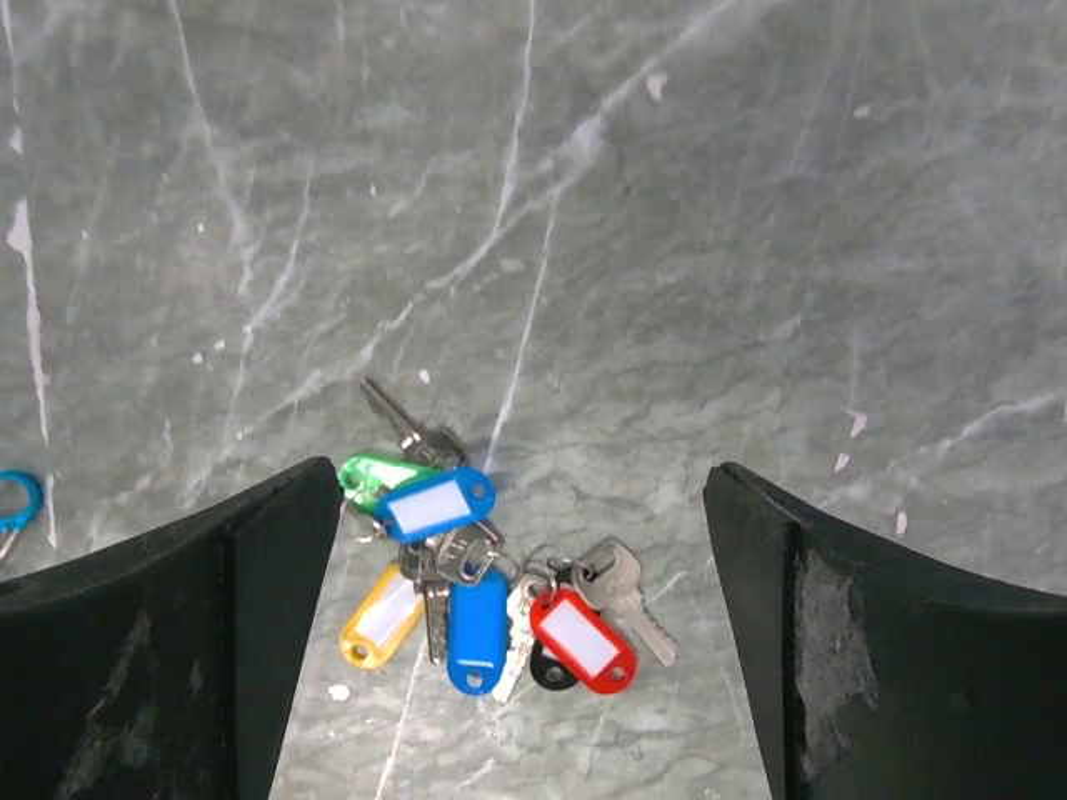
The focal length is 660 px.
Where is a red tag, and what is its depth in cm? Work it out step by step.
Pixel: (581, 639)
Opposite edges: (535, 597), (627, 684)
Span in the image = sqrt((627 - 535)^2 + (684 - 597)^2) = 127 px
Physical span ≈ 4.8 cm
Distance = focal length * physical span / span in the image = 660 * 4.8 / 127 = 24.9 cm
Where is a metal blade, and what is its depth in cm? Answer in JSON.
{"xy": [397, 420], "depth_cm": 25.3}
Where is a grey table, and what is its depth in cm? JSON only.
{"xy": [701, 200], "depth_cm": 24.6}
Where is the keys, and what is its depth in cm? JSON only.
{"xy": [475, 584], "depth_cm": 25.1}
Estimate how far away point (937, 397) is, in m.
0.24
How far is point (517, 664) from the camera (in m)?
0.25
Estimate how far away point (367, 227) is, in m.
0.26
